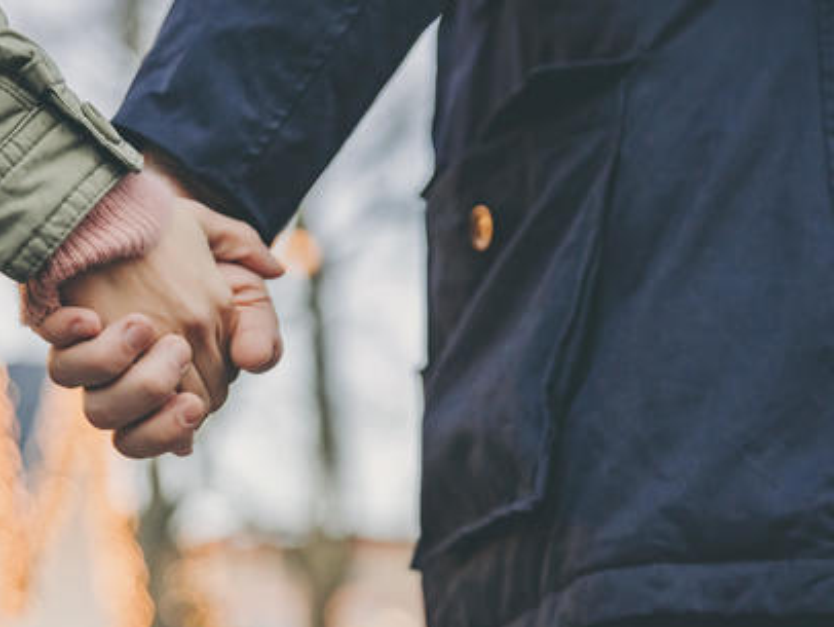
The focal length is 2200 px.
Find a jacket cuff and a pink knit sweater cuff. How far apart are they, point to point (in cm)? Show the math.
Jacket cuff: at (29, 194), depth ≈ 90.7 cm
Pink knit sweater cuff: at (101, 239), depth ≈ 94.2 cm
Offset across the image ≈ 3.3 cm
Depth offset = 94.2 − 90.7 = 3.5 cm
Total distance = √(offset across the image² + depth offset²) = √(3.3² + 3.5²) = 4.8 cm
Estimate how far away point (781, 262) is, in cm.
83.2
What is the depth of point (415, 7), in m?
0.975
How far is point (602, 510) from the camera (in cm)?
84.3
